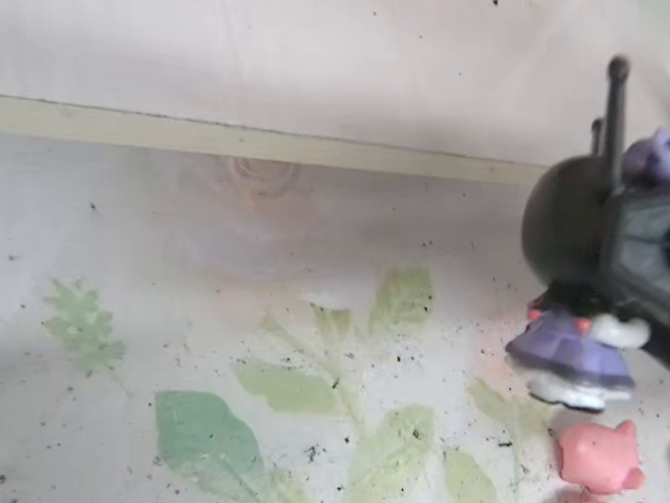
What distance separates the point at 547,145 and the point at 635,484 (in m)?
0.16

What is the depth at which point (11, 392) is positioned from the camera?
0.704ft

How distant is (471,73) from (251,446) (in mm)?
191

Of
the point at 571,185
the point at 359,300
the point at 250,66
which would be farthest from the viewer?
the point at 359,300

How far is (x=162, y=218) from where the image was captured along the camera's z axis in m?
0.27

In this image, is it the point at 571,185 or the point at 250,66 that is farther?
the point at 250,66

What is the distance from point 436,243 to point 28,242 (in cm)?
19.1

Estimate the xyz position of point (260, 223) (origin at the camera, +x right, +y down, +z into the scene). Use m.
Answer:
(-0.032, -0.011, 0.289)

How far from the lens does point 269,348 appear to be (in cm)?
26.2

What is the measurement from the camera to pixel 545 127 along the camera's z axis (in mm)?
314

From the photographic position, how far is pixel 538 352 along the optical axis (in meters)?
0.13

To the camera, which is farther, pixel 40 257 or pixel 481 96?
pixel 481 96

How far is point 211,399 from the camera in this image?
0.24 m

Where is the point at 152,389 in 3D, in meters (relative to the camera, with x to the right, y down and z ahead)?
(-0.065, 0.048, 0.234)

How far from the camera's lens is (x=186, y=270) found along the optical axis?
26.2 cm

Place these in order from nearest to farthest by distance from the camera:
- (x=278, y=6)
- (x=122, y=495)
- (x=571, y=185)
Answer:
(x=571, y=185) → (x=122, y=495) → (x=278, y=6)

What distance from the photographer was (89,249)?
249 millimetres

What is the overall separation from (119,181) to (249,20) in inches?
3.16

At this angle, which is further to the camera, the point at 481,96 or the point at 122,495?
the point at 481,96

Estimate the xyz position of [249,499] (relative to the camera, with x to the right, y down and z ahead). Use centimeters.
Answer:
(-3.1, 8.6, 23.0)

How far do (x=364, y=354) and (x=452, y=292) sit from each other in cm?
6.9

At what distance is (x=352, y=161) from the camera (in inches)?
9.98

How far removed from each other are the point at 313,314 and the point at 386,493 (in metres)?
0.08
